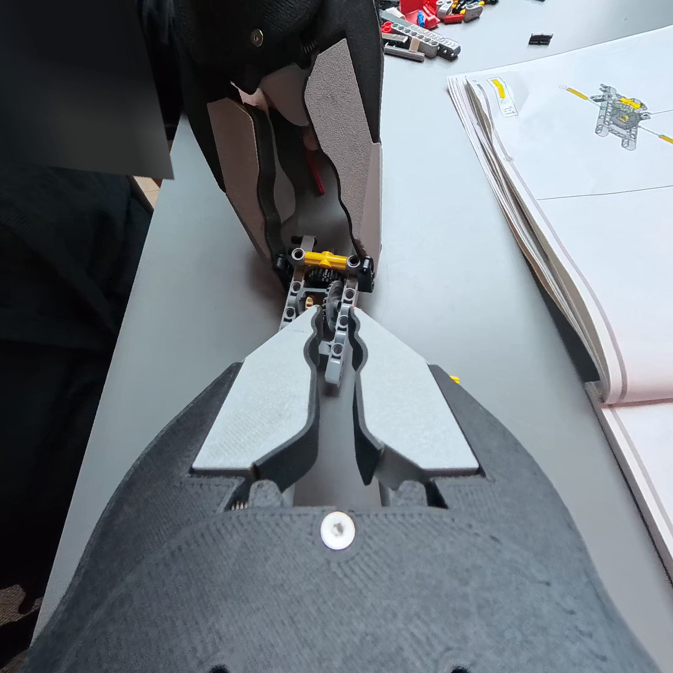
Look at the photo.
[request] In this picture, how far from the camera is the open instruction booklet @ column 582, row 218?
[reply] Estimated at 161mm.
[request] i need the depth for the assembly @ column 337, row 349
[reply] It's roughly 154mm from the lens.
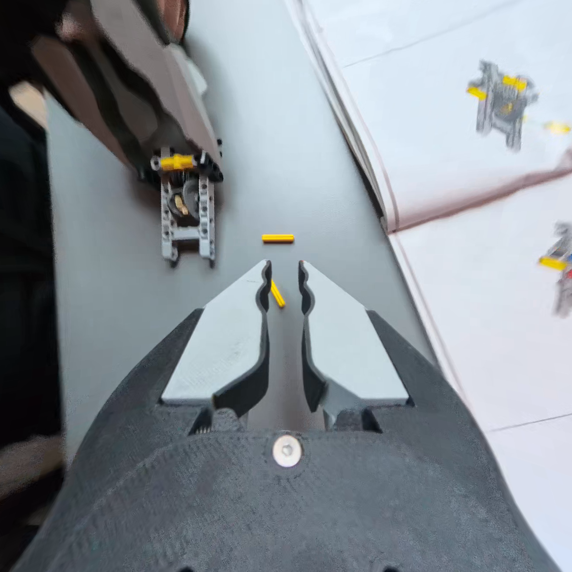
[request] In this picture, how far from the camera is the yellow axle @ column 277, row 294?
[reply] Estimated at 168mm.
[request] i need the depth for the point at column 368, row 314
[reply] It's roughly 94mm from the lens.
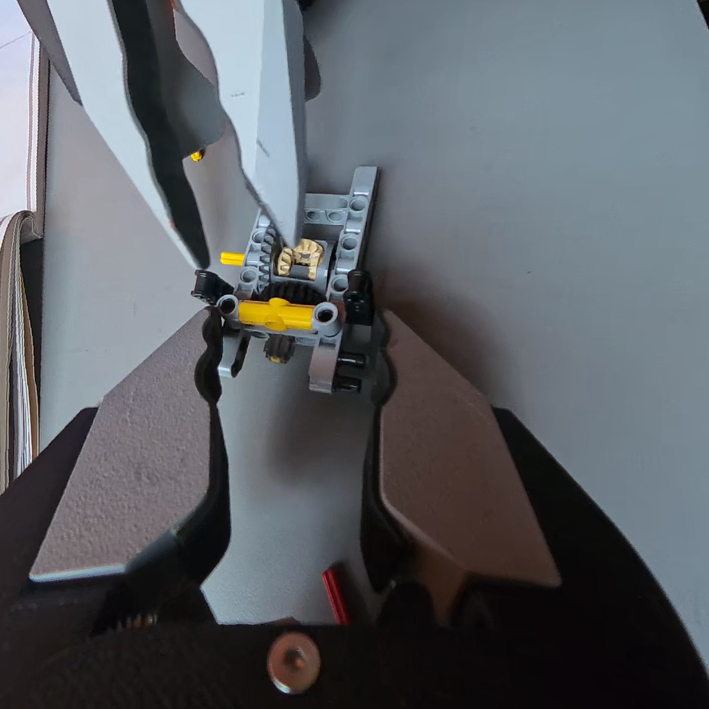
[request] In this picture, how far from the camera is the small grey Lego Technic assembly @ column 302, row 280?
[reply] Estimated at 147mm.
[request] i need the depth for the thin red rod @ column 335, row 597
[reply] It's roughly 129mm from the lens.
